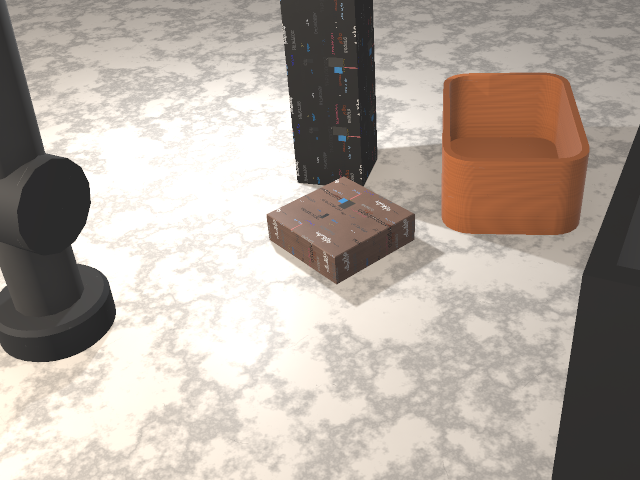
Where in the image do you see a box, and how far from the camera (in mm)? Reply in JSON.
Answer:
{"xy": [341, 228], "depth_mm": 743}

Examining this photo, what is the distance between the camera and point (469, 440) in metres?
0.565

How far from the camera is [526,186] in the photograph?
0.738 meters

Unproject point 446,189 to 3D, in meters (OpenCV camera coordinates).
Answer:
(0.123, -0.049, 0.768)

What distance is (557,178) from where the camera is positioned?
72.9 cm

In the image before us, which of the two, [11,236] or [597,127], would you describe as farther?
[597,127]

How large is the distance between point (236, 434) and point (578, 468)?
0.256 m

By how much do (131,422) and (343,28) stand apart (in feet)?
1.350

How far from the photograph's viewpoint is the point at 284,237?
2.505 ft

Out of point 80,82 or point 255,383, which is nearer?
point 255,383

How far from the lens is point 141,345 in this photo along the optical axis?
26.50 inches

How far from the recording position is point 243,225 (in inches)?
32.12

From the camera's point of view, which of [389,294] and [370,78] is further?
[370,78]

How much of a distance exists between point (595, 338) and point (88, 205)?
42.1 cm

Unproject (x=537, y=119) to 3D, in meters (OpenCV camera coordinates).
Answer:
(0.250, -0.138, 0.909)

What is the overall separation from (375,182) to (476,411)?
0.344 meters

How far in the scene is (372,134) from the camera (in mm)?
872

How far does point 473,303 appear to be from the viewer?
2.261 ft
